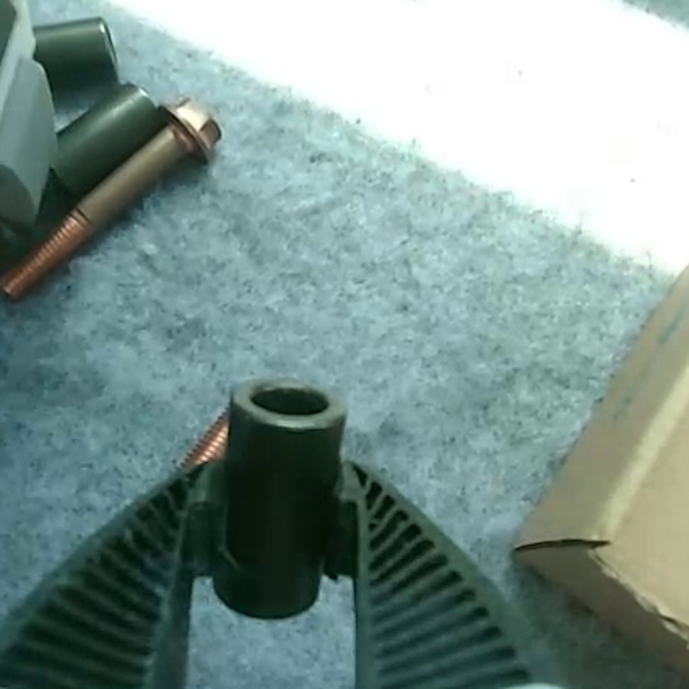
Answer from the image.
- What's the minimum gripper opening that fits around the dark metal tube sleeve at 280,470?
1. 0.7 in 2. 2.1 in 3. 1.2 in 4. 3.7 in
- 1
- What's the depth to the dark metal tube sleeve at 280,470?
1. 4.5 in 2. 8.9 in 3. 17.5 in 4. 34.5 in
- 1
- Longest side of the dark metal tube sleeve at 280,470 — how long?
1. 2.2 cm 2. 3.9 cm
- 2
